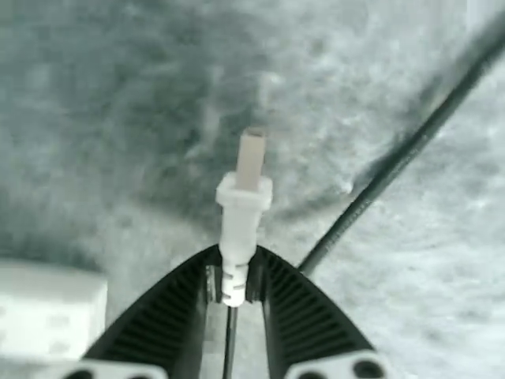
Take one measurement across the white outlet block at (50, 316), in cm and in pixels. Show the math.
Real size ≈ 3.4 cm
Endpoints: (48, 362), (54, 266)
Size in the image = √((54 - 48)² + (362 - 266)²) = 96 px
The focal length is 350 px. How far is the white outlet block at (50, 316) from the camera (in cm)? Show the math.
Distance from the camera = focal length · real size / size in the image = 350 · 3.4 / 96 = 12.4 cm
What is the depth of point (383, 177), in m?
0.120
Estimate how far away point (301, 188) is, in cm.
12.2
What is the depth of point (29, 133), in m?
0.116
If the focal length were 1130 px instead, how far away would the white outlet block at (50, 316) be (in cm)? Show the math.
Distance from the camera = focal length · real size / size in the image = 1130 · 3.4 / 96 = 40.0 cm
